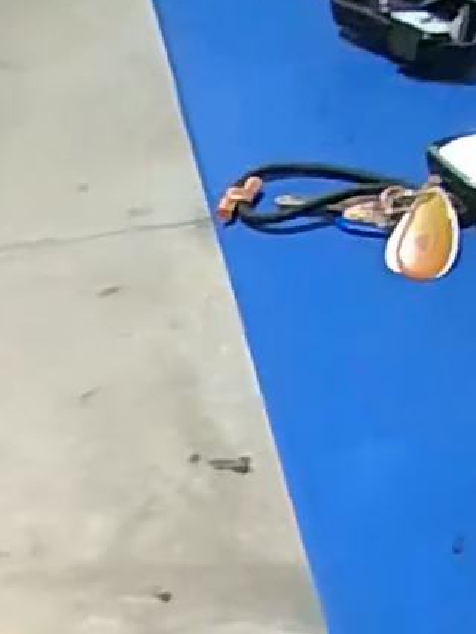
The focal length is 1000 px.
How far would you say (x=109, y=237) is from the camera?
1749 mm

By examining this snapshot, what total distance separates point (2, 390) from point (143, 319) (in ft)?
0.802

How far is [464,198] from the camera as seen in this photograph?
0.492 m

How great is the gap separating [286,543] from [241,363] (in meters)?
0.364

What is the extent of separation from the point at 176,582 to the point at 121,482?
19.3cm

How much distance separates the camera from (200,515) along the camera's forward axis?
4.211 ft

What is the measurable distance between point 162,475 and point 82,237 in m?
0.577

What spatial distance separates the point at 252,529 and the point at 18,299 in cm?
62.2

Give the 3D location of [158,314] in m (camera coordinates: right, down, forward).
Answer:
(-0.125, -0.001, 1.590)

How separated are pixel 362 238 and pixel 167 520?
0.853 m

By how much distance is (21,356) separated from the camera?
155.0 cm

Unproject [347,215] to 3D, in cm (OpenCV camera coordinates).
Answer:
(5.5, -5.0, 50.4)

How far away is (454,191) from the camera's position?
49.3cm

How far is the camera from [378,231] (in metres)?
0.492

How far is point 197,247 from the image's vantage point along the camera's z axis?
1.720m

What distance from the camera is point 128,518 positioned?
4.211 ft

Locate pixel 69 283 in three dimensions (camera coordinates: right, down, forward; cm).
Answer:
(-27.5, -5.2, 165.8)

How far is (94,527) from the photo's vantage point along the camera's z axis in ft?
4.206
